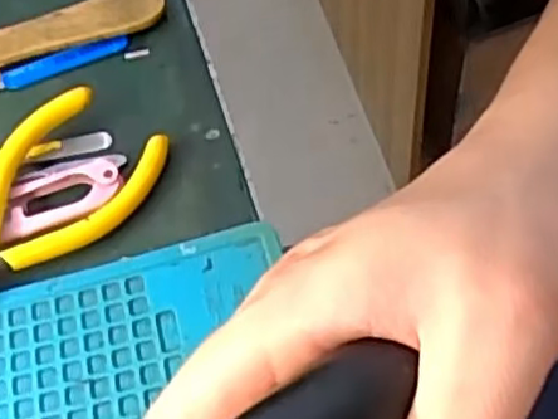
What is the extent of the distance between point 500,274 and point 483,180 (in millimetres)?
33

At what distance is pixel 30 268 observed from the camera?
0.958ft

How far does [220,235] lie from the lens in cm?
29.5

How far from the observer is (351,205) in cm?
121.6

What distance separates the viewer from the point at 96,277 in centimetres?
29.2

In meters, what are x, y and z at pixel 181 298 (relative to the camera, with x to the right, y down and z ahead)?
(-0.032, 0.029, 0.285)

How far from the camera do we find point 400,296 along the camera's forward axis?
194mm

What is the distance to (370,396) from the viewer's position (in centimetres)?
18.9

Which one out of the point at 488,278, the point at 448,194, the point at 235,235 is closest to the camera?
the point at 488,278

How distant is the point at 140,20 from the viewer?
35.1 centimetres

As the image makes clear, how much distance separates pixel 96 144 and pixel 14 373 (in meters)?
0.093

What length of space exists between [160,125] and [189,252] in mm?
62

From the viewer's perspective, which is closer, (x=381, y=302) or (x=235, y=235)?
(x=381, y=302)

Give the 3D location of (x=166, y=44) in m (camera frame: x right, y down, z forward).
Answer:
(-0.047, -0.069, 0.352)

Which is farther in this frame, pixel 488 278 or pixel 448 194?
pixel 448 194

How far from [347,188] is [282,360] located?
3.400 ft

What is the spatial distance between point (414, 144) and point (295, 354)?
944 mm

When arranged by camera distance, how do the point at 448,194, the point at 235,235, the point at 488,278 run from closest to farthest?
the point at 488,278 < the point at 448,194 < the point at 235,235

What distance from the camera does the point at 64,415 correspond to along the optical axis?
267mm

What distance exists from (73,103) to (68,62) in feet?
0.125

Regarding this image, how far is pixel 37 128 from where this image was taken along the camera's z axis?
12.46 inches

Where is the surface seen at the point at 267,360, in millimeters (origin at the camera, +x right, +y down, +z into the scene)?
(-3, 34, 202)

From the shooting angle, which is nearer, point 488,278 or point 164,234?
point 488,278
